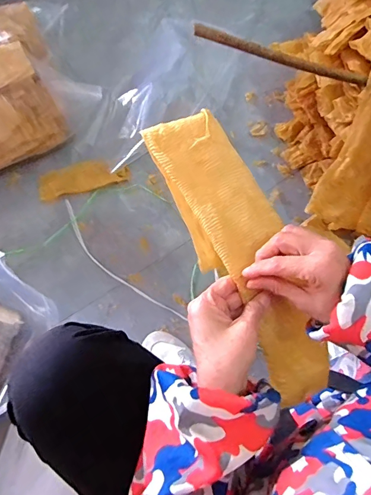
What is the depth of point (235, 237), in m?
0.382
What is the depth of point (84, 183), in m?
0.848
